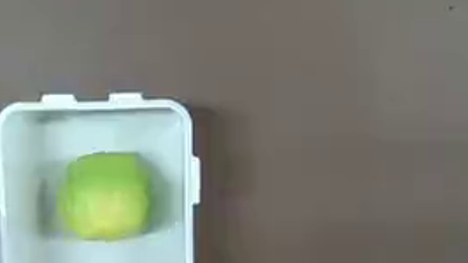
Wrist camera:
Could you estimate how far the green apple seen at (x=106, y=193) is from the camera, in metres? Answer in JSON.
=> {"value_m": 0.528}
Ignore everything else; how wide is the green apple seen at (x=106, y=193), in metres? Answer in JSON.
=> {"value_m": 0.074}
